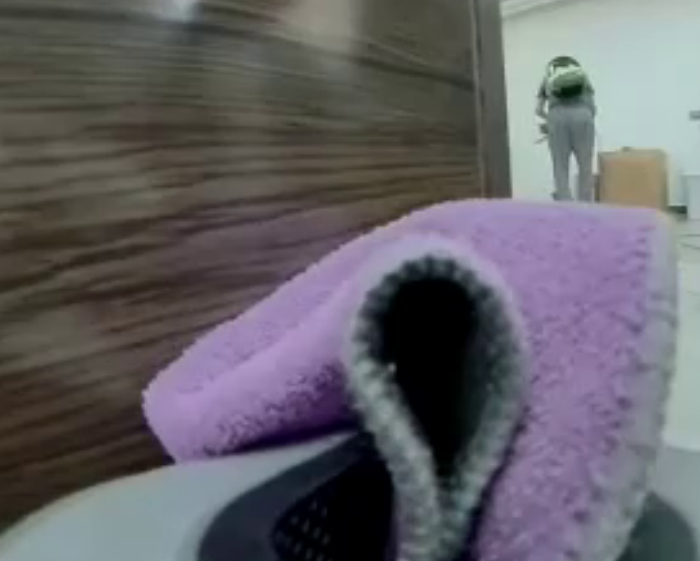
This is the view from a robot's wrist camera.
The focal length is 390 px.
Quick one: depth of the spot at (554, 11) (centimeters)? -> 355.0 cm
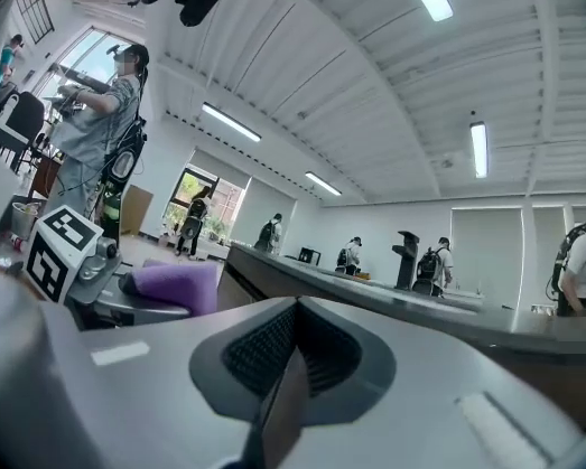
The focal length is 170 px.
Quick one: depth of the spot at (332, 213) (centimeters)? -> 544.3 cm
